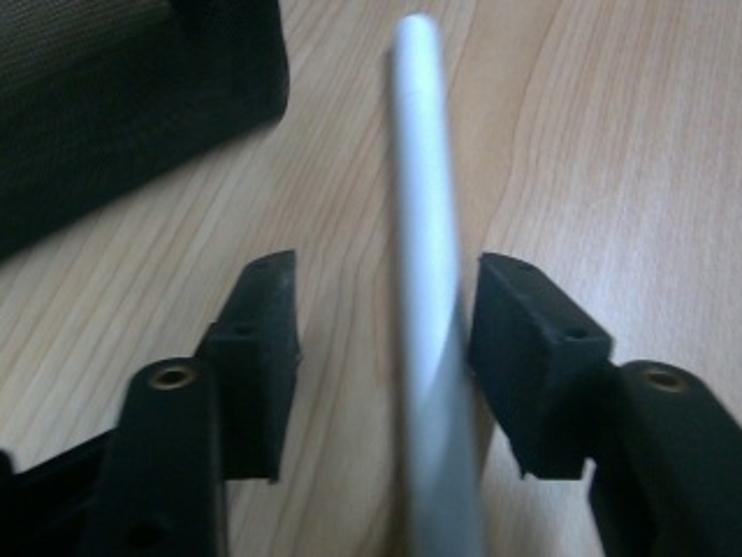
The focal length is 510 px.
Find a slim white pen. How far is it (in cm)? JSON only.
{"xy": [441, 458], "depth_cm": 8.5}
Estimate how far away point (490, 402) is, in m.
0.086
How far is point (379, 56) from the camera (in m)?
0.142
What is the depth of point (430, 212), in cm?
10.5
